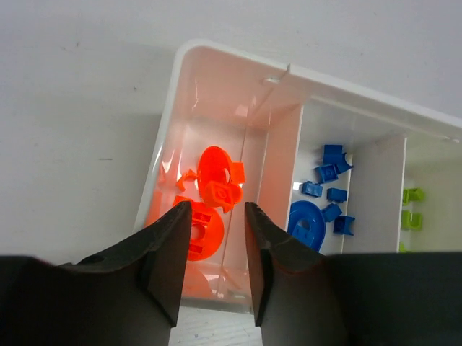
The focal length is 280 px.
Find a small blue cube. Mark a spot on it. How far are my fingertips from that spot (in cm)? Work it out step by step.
Where the fingertips would meet: at (221, 207), depth ≈ 14.9 cm
Small blue cube: at (336, 194), depth ≈ 25.4 cm
Forward = object depth - fingertip depth = 25.4 - 14.9 = 10.5 cm
Right of the fingertips ≈ 9.9 cm
Down from the fingertips ≈ 0.0 cm
Total distance = √(forward² + right² + down²) = √(10.5² + 9.9² + 0.0²) = 14.4 cm
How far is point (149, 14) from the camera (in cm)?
25.1
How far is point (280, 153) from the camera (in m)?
0.21
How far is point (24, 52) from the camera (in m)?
0.22
